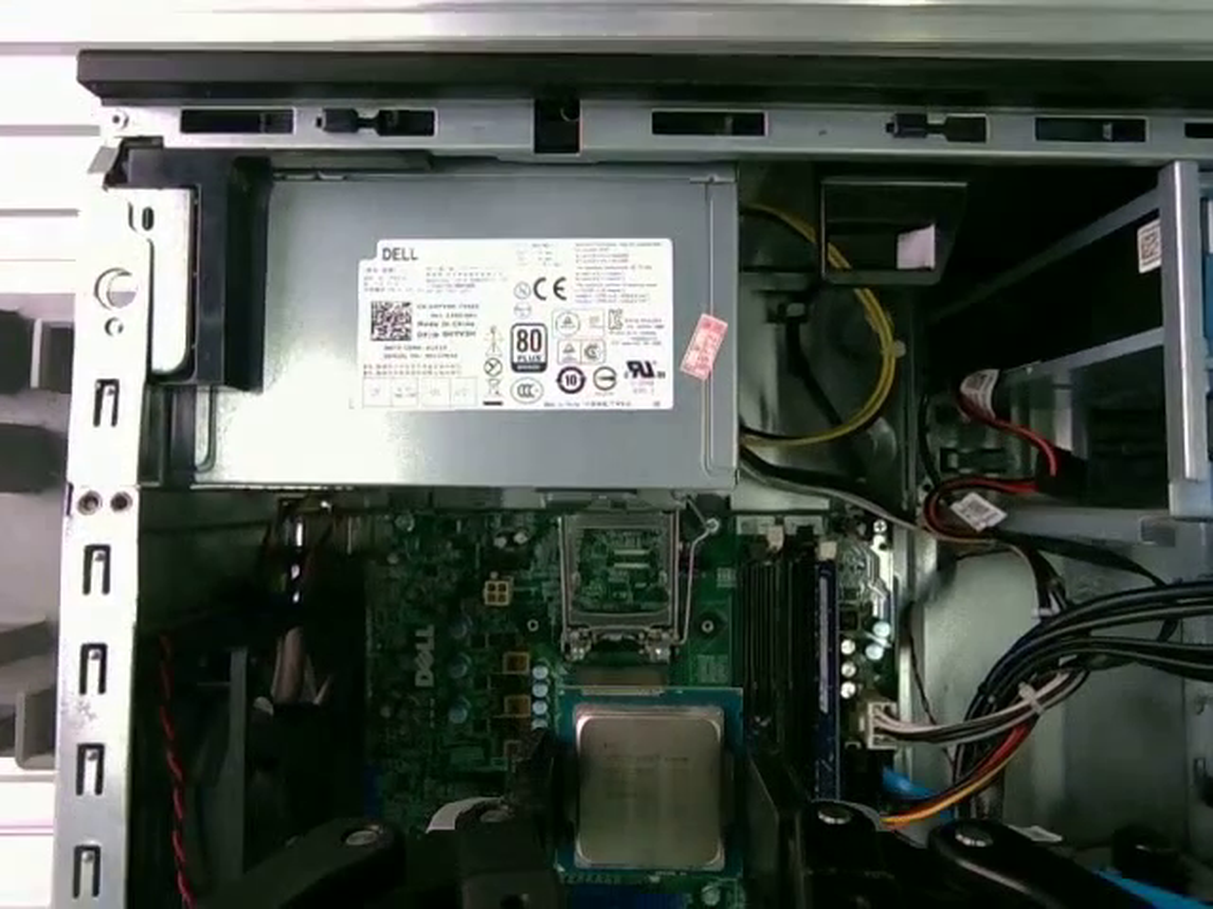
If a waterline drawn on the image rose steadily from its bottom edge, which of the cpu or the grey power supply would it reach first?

the cpu

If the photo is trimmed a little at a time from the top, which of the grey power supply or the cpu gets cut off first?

the grey power supply

